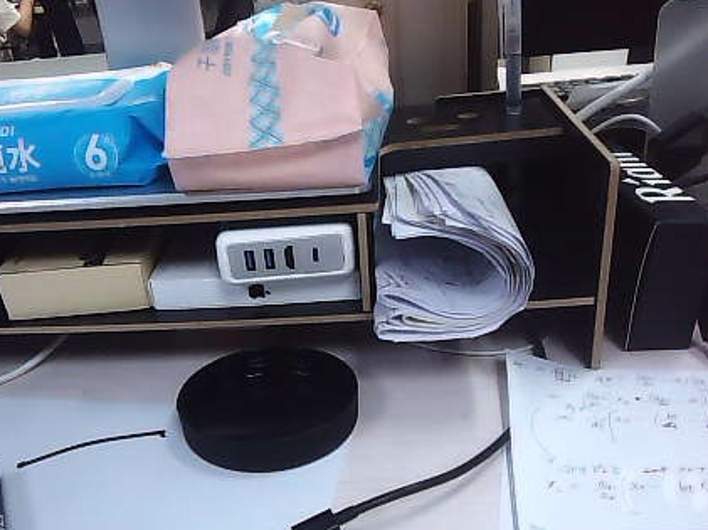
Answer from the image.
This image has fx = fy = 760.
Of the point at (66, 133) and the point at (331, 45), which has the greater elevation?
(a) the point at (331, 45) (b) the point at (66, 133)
a
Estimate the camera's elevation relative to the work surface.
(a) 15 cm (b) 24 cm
b
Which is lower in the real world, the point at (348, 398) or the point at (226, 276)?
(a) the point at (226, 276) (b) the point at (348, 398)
b
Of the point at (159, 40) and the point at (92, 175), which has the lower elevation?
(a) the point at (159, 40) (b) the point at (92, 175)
b
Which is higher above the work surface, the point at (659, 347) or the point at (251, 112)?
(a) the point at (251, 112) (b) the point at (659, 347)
a
